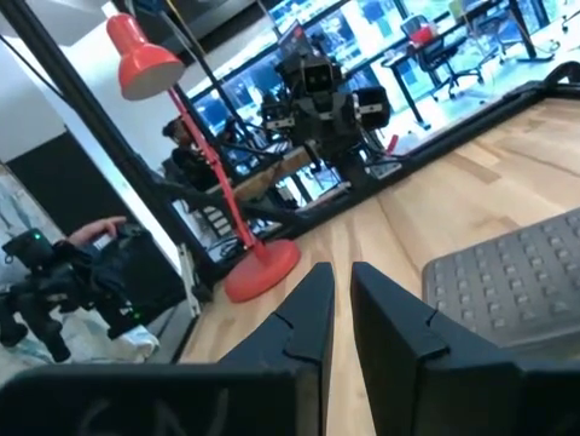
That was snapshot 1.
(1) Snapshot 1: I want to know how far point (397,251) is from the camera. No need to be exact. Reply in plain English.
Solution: Estimated at 51 centimeters.
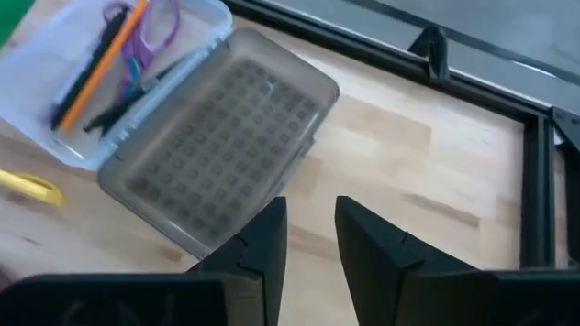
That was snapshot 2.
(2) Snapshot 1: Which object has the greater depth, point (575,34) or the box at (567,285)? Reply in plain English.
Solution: Point (575,34) is further.
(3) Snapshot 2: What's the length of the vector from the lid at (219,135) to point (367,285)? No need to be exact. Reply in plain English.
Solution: About 26 centimeters.
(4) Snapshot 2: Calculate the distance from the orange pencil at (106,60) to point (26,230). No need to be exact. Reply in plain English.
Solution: 18 centimeters or so.
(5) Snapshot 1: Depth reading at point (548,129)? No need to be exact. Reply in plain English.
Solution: Maybe 57 centimeters.
